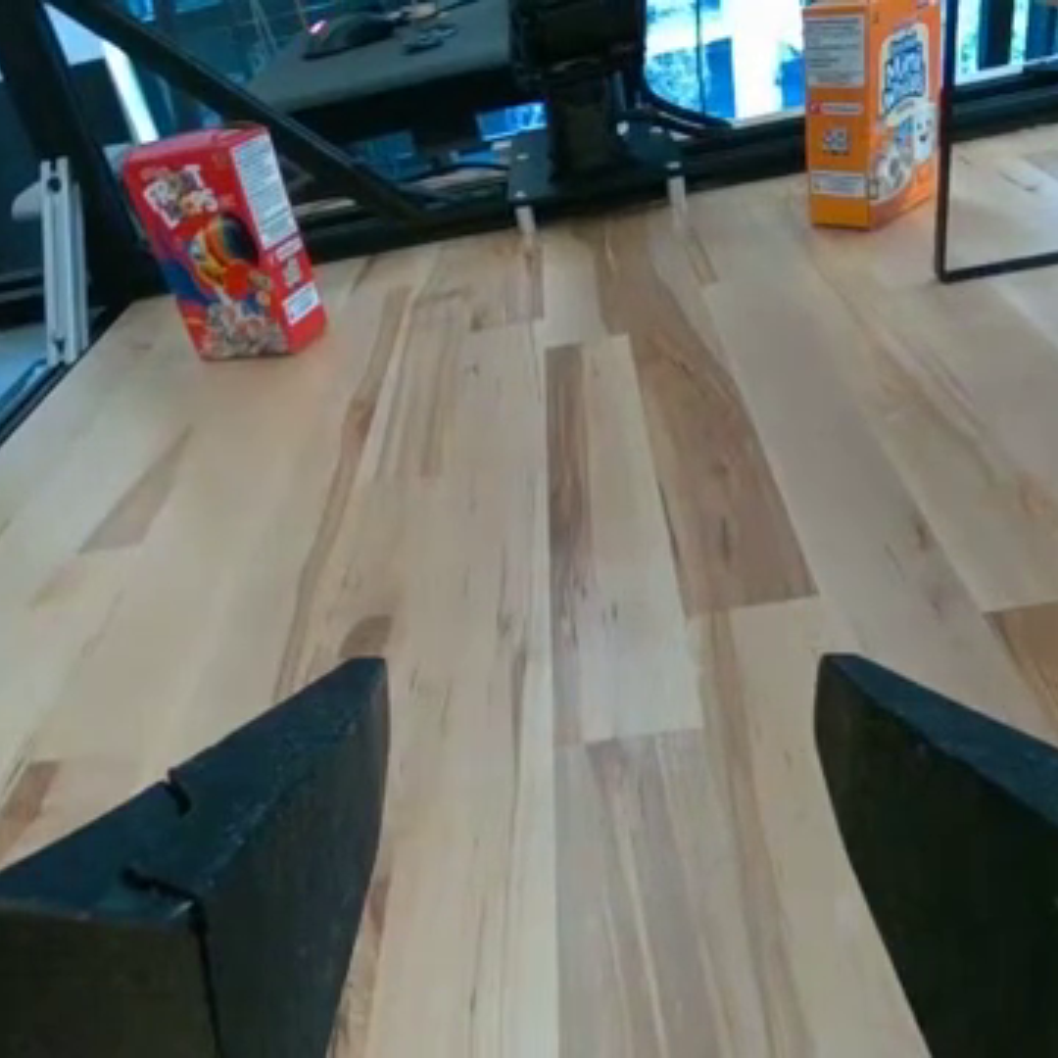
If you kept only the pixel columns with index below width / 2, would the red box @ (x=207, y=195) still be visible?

yes

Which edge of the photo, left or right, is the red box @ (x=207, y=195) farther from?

right

